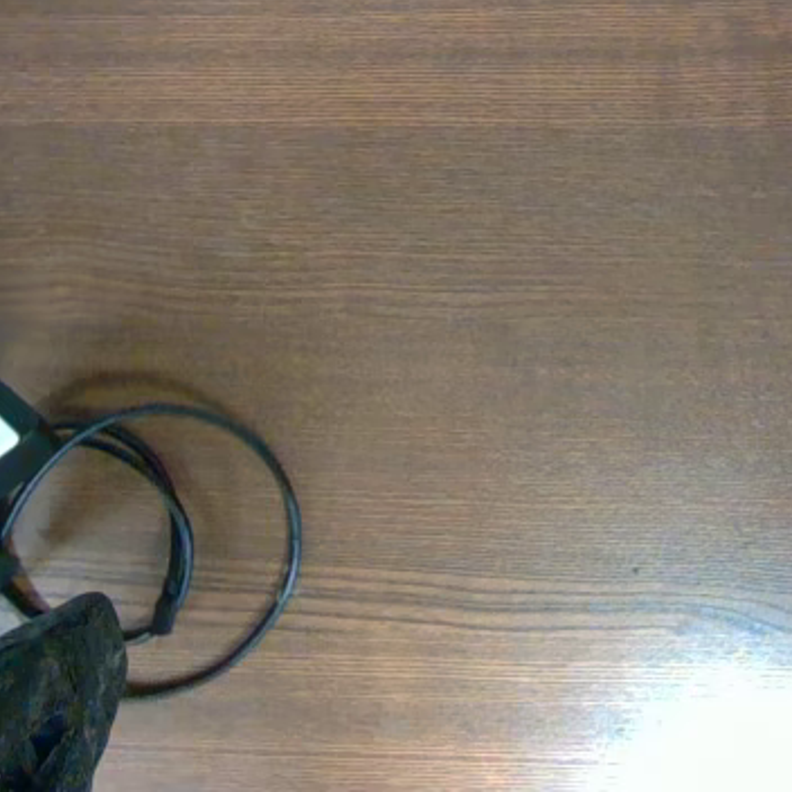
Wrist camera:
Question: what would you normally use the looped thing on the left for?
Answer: carrying power or data

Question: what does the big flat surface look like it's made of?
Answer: it looks like wood, or something with a wood-grain finish.

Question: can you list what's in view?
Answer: a looped black cable, part of a dark object with a white patch, a dark gripper tip, a brown tabletop

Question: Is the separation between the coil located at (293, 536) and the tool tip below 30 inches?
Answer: yes

